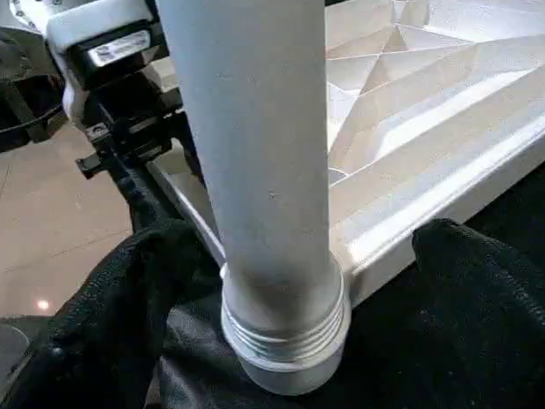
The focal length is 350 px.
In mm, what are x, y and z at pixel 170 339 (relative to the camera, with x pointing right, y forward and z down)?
(-56, 187, 74)

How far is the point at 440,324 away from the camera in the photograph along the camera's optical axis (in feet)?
0.60

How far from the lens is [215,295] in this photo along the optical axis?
209 mm

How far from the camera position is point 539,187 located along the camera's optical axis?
0.26 m

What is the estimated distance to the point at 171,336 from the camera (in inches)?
7.45

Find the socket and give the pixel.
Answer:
[287, 337]

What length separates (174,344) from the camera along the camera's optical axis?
0.18 metres

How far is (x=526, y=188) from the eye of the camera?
25.6 centimetres

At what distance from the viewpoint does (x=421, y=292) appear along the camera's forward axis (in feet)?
0.66

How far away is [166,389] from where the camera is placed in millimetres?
165

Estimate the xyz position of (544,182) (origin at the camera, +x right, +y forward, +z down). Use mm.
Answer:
(207, 258, -17)
